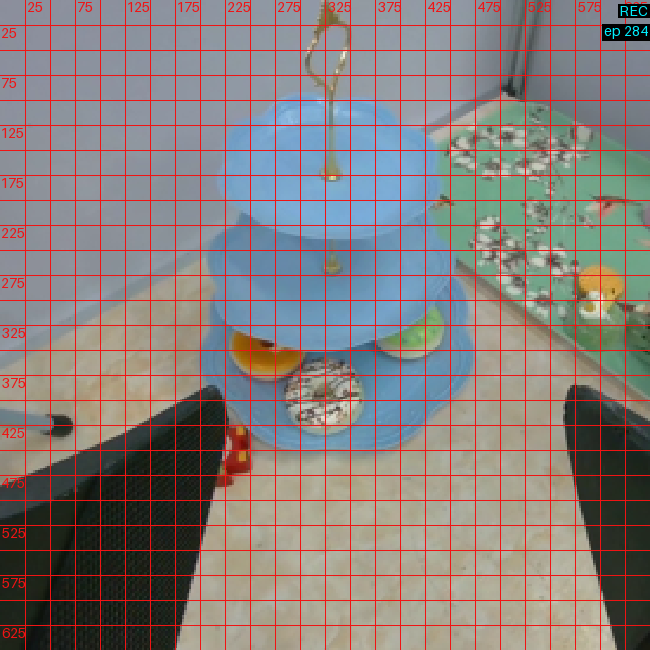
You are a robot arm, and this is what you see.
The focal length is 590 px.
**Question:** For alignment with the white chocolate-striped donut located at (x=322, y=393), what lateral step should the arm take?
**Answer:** 6.2 centimeters left

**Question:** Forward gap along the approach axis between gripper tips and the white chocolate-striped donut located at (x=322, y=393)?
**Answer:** Approximately 20.0 centimeters

